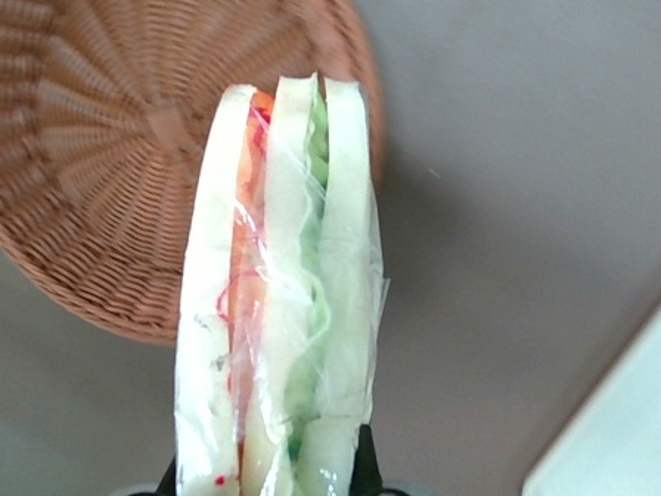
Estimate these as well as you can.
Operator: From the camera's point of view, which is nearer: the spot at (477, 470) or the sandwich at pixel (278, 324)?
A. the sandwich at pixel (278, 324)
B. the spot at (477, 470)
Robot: A
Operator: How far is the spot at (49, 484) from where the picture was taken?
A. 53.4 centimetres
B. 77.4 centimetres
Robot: A
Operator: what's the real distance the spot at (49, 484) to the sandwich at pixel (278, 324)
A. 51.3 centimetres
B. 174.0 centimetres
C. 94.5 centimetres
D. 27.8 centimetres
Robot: A
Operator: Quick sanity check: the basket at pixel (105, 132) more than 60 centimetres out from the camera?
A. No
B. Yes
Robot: A
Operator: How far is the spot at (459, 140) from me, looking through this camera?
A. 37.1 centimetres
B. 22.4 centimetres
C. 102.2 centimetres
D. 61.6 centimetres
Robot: A
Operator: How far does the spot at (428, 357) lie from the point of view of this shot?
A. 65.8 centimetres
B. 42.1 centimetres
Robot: B
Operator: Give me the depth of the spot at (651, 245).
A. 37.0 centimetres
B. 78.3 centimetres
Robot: A
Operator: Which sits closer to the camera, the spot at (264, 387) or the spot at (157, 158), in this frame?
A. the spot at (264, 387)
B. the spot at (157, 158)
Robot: A
